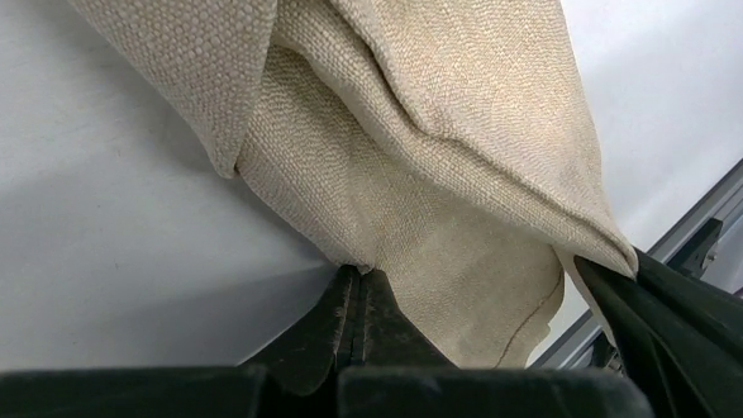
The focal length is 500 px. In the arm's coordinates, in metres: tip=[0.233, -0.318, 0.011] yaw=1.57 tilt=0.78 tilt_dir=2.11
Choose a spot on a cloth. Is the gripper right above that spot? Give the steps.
Cloth: pixel (368, 63)
Going straight down, the gripper lands at: (355, 271)
Error right in the picture ≈ -0.013 m, ignoring height (the point only appears right of the landing spot because of the viewpoint)
Error up in the picture ≈ 0.068 m
Picture right, in the arm's axes = (cos(yaw), sin(yaw)) = (cos(1.57), sin(1.57)) = (0.001, 1.000)
Picture up, in the arm's axes = (-sin(yaw), cos(yaw)) = (-1.000, 0.001)
Move = error right * picture right + error up * picture up = -0.013 * (0.001, 1.000) + 0.068 * (-1.000, 0.001) = (-0.068, -0.013) m
Goal = tip + move = (0.233, -0.318) + (-0.068, -0.013) = (0.165, -0.331) m
Distance to move = sqrt((-0.068)^2 + (-0.013)^2) = 0.069 m
Lined up (within 0.02 m)? 0.069 >= 0.02, so no
